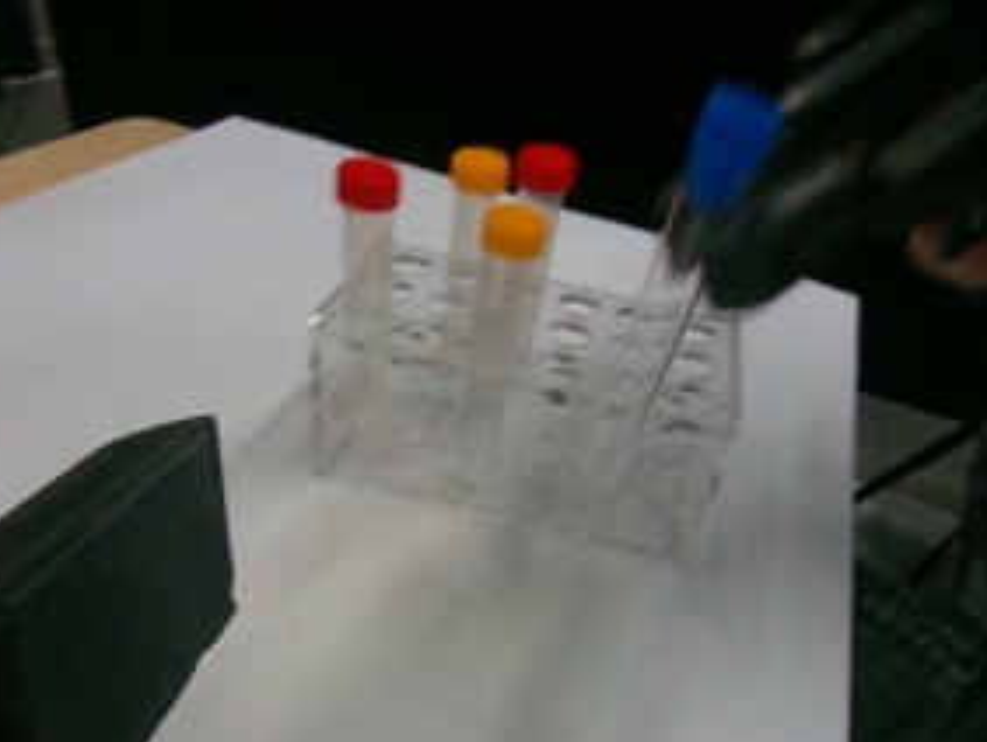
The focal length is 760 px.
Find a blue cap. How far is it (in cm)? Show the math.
Pixel: (736, 127)
Endpoints: (695, 131), (757, 162)
Span in pixels = √((757 - 695)² + (162 - 131)²) = 69 px
Actual span ≈ 1.5 cm
Distance = focal length × actual span / span in pixels = 760 × 1.5 / 69 = 16.5 cm
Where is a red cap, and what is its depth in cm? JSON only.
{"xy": [365, 173], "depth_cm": 24.2}
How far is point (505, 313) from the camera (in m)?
0.258
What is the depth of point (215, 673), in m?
0.235
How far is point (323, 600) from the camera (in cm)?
26.3
